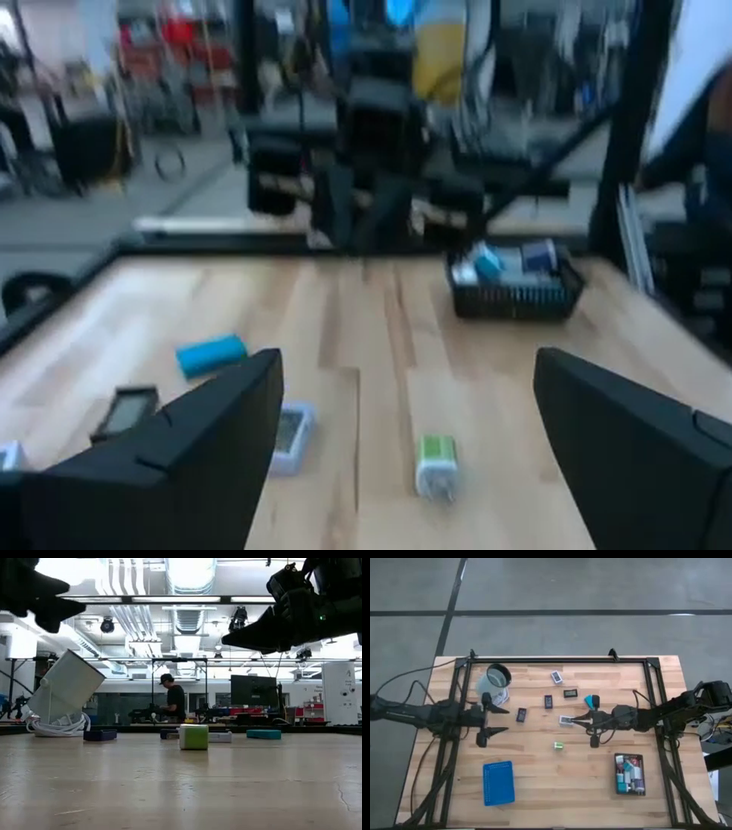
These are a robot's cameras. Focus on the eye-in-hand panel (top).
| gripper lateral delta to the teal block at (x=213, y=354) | Left 6.3 inches |
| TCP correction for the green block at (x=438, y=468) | Right 1.4 inches; down 6.9 inches |
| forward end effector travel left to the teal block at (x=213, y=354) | 12.7 inches |
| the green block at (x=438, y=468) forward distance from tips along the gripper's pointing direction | 6.7 inches |
